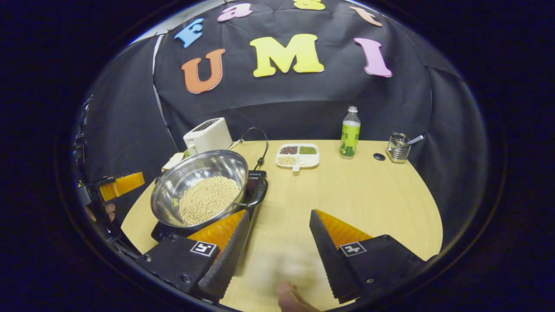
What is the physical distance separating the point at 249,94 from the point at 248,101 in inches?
1.82

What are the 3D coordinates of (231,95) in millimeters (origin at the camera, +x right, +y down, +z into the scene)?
(-269, -415, 692)

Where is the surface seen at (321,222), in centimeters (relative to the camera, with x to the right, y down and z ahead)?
(3.9, 6.5, 11.2)

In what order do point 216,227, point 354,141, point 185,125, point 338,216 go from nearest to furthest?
point 216,227, point 338,216, point 354,141, point 185,125

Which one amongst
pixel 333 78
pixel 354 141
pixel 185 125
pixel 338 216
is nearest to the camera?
pixel 338 216

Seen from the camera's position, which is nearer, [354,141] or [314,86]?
[354,141]

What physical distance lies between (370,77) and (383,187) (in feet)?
2.077

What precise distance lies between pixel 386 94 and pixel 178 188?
3.432 feet

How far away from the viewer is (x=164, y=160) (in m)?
0.794

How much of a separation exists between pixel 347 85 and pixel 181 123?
1.073 metres

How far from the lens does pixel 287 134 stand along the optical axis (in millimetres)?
793

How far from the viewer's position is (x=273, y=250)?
0.242 m

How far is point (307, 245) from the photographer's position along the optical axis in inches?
9.66

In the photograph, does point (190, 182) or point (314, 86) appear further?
point (314, 86)

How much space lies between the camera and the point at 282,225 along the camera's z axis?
301mm

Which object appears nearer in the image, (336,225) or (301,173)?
(336,225)

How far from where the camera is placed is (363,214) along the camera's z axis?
11.16 inches

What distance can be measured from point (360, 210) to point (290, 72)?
2.427 ft

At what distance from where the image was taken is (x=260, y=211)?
0.346m

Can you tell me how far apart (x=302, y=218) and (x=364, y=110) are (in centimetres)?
69.7

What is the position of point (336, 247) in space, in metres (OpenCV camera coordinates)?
(0.040, 0.069, 0.072)

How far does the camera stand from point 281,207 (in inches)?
13.79

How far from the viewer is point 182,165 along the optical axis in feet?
1.185
